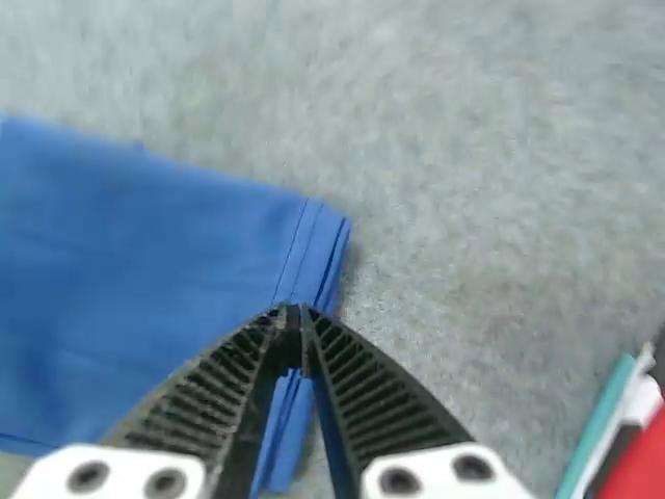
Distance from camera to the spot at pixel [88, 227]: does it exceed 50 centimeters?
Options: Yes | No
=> No
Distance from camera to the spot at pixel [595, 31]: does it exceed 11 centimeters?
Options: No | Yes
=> Yes
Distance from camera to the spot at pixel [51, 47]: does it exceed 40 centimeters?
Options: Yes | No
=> No
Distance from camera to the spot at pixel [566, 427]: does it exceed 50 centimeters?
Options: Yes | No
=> No
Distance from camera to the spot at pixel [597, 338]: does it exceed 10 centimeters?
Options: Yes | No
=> Yes
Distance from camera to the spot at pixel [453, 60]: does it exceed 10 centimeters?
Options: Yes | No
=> Yes
